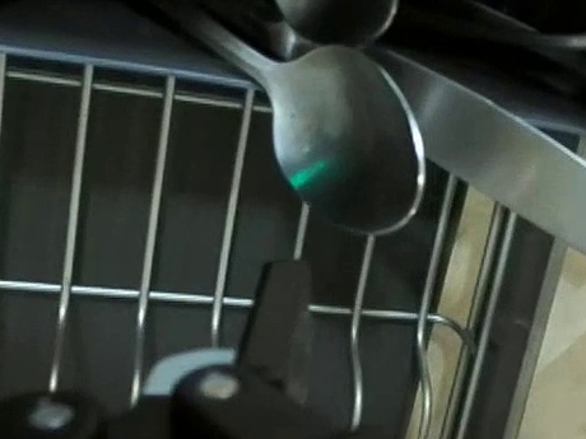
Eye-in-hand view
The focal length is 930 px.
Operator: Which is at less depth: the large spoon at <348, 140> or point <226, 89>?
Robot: the large spoon at <348, 140>
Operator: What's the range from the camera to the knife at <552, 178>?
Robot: 22.5 centimetres
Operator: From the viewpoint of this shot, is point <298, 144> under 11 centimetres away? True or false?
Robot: false
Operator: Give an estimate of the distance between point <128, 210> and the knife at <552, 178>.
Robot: 20.2 centimetres
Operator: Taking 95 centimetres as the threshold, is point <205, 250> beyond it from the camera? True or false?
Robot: false
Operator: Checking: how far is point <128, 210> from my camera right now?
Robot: 38.0 centimetres
